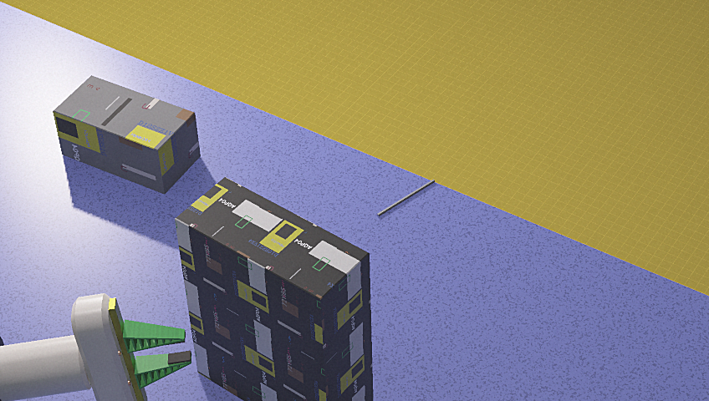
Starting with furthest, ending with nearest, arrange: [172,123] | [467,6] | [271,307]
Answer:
1. [467,6]
2. [172,123]
3. [271,307]

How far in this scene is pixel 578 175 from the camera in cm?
284.0

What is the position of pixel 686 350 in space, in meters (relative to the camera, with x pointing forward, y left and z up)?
(1.438, -0.318, -0.144)

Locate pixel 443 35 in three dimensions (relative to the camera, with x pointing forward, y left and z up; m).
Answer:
(3.165, -0.188, 0.348)

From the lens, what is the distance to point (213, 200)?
1.306 metres

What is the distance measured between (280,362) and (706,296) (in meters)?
0.449

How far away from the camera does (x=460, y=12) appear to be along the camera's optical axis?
10.576 ft

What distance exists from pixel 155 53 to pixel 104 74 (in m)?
1.393

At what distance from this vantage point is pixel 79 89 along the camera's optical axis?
5.402ft

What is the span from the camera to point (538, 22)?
3188mm

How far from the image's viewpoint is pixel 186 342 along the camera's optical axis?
4.795 ft

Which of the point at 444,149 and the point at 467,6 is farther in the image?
the point at 467,6

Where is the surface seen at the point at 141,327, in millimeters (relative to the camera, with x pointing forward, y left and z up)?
(1262, 179, -107)

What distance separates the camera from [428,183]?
5.292 feet

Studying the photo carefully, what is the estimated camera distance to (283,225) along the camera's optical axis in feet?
4.200

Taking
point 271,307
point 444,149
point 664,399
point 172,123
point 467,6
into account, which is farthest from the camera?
point 467,6

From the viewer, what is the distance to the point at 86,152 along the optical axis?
163.9 centimetres

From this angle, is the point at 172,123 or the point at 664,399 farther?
the point at 172,123

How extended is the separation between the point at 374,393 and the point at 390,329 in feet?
0.265

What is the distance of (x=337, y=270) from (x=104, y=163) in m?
0.481

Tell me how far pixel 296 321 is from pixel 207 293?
10.8 centimetres

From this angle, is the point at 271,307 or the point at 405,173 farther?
the point at 405,173

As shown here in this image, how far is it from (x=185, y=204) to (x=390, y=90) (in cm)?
147.3
